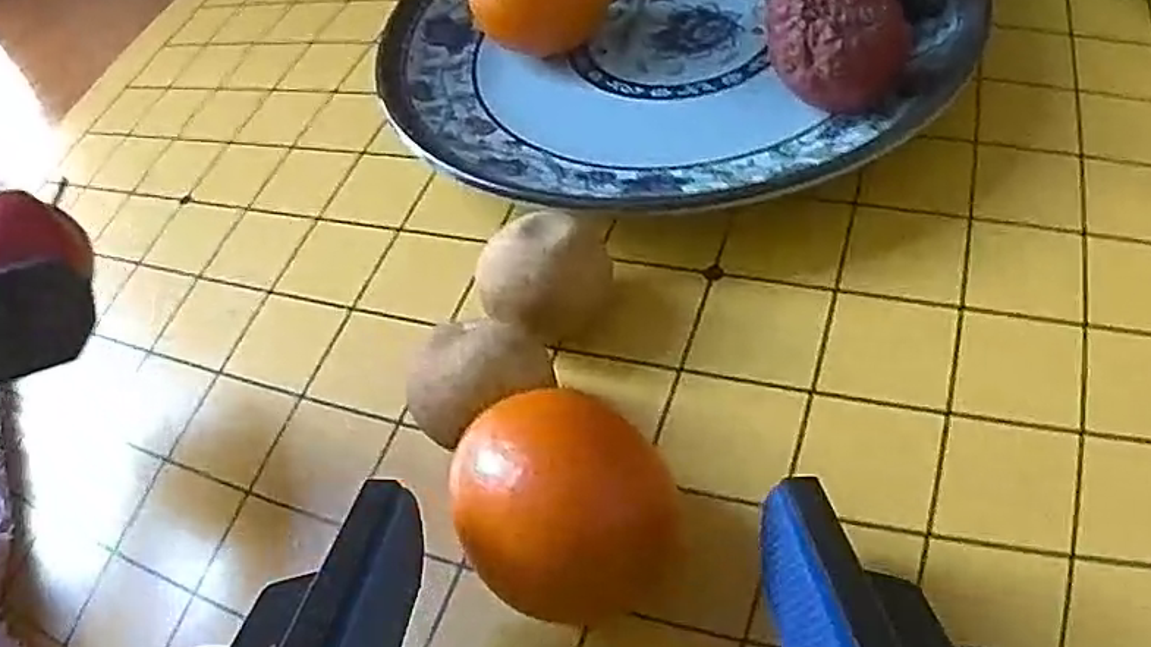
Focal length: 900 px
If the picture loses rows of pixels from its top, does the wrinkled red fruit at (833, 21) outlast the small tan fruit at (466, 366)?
no
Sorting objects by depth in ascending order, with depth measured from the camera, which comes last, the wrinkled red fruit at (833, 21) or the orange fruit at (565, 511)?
the wrinkled red fruit
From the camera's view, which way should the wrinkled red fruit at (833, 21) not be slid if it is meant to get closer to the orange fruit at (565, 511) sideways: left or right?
right
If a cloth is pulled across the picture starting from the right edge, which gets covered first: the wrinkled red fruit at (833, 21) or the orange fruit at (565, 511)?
the wrinkled red fruit
